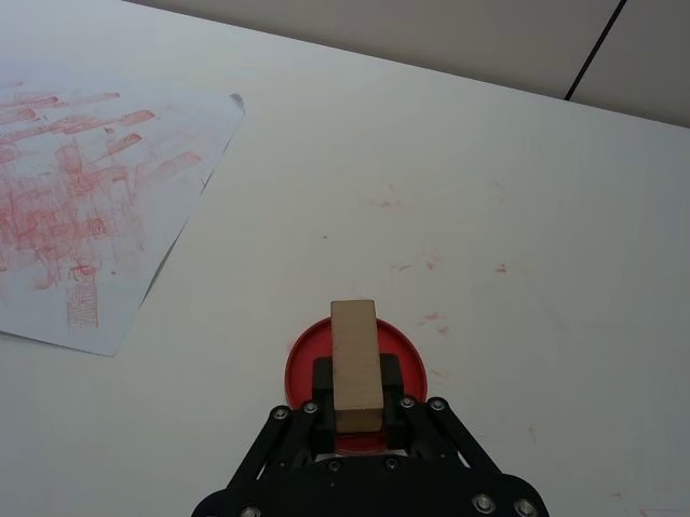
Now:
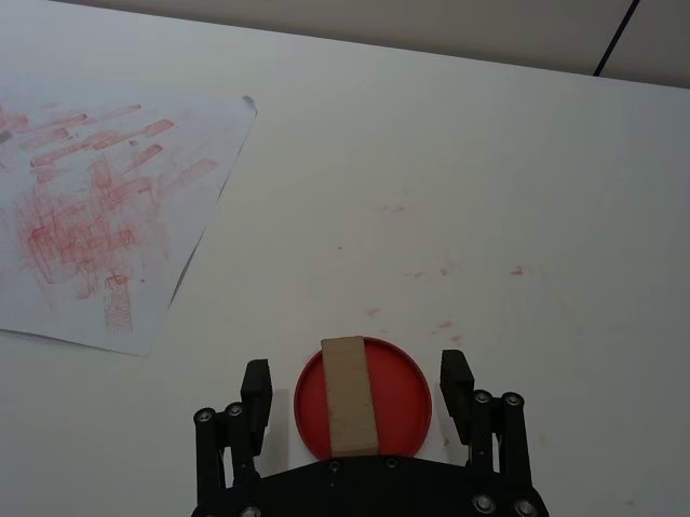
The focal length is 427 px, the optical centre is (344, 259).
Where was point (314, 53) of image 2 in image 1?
[304, 60]
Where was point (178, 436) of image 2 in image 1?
[148, 446]
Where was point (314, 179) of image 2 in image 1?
[304, 180]
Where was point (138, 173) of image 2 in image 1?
[113, 161]
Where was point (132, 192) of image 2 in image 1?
[105, 180]
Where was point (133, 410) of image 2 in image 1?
[95, 416]
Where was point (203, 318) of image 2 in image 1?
[181, 316]
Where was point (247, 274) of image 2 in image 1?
[232, 271]
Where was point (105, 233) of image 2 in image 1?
[72, 220]
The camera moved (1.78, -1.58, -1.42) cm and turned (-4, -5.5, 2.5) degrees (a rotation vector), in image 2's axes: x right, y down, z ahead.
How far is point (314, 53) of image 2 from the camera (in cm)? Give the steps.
Match in image 1: (304, 60)
Lens distortion: small
Without the rotation = (304, 60) rotated by (4, 5.5, -2.5) degrees = (335, 25)
Shift in y = 25 - 53 = -28 px
Pixels from centre = 25 - 259 = -234 px
Depth = (focal length * move down - pixels from centre * move ahead) / shift = (427 * (-1.58) - (-234) * (-1.42)) / (-28) = (-674.66 - 332.28) / (-28) = -1006.94 / (-28) = 36.0 cm
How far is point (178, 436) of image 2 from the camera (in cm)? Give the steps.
Match in image 1: (148, 446)
Lens distortion: small
Without the rotation = (148, 446) rotated by (4, 5.5, -2.5) degrees = (207, 412)
Shift in x = 207 - 178 = 29 px
Pixels from centre = 207 - 344 = -137 px
Depth = (focal length * move right - pixels from centre * move ahead) / shift = (427 * 1.78 - (-137) * (-1.42)) / 29 = (760.06 - 194.54) / 29 = 565.52 / 29 = 19.5 cm
